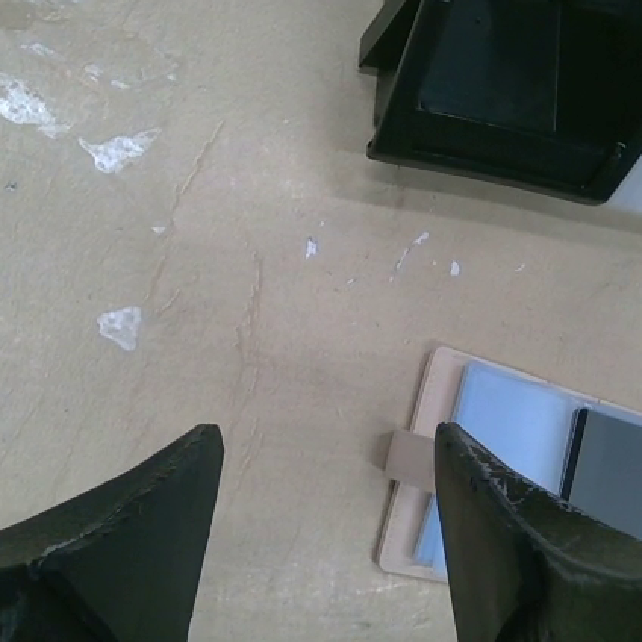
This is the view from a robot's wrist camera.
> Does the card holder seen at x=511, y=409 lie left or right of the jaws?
right
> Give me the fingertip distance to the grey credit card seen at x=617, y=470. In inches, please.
8.1 inches
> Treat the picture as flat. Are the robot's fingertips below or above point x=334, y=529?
above
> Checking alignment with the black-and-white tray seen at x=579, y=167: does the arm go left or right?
right
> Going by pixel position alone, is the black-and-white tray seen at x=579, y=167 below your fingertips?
no
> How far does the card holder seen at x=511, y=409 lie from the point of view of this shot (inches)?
11.0 inches
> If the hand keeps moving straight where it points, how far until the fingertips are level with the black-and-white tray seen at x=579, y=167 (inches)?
6.0 inches
